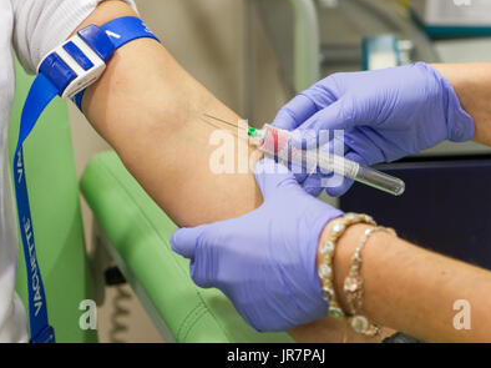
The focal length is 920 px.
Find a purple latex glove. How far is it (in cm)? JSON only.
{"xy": [380, 115], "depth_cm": 83.5}
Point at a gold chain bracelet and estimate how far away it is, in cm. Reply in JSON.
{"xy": [353, 275], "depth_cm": 69.1}
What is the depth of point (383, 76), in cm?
84.5
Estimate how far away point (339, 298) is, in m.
0.705
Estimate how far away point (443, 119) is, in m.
0.868
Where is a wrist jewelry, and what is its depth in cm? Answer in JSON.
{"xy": [358, 288], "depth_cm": 69.1}
